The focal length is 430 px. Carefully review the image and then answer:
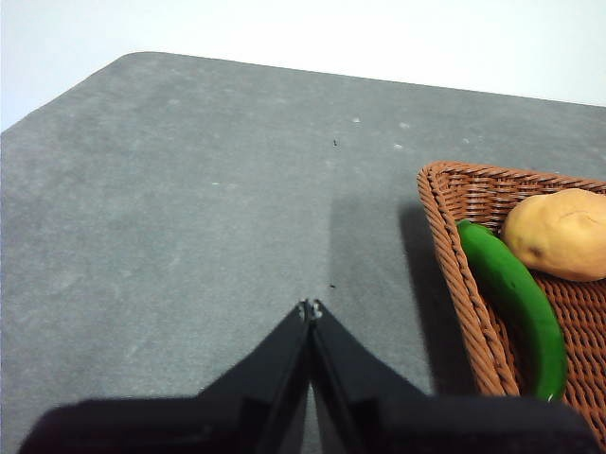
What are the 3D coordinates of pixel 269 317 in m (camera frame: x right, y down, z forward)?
(-0.027, 0.059, 0.280)

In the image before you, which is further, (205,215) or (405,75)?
(405,75)

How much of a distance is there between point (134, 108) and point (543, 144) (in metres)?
0.53

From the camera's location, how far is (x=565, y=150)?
567 mm

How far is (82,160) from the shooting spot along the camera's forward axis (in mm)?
410

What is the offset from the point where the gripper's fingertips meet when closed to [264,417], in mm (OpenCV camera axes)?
(-8, 0, -55)

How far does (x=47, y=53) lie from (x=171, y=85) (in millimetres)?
270

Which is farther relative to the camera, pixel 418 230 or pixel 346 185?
pixel 346 185

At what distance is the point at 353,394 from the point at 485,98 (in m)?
0.73

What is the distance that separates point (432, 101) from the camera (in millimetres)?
675

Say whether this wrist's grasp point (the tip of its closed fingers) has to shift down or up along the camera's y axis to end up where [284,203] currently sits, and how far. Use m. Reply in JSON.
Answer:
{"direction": "up", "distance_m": 0.051}

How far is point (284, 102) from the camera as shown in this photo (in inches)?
23.63

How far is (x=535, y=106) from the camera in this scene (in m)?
0.71

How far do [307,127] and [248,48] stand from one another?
254 millimetres

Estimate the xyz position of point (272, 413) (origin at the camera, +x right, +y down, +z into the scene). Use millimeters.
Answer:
(-7, 32, 74)

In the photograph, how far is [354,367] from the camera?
0.09 metres

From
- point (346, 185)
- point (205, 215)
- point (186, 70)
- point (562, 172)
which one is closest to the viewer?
point (205, 215)

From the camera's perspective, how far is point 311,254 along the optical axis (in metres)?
0.34

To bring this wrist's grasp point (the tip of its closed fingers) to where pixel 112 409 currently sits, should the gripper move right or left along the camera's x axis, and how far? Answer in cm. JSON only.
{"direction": "left", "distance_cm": 2.6}

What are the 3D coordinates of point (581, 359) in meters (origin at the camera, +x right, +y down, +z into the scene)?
(0.165, 0.081, 0.263)

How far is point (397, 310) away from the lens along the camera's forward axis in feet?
0.97

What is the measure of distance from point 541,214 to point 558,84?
54.0 centimetres

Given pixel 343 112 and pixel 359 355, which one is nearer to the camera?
pixel 359 355

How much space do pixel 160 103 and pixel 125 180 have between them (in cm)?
19.4

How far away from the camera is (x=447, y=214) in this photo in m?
0.28

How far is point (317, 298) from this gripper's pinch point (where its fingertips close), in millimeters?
177

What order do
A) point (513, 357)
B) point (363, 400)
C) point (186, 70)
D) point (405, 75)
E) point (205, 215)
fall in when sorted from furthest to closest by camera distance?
1. point (405, 75)
2. point (186, 70)
3. point (205, 215)
4. point (513, 357)
5. point (363, 400)
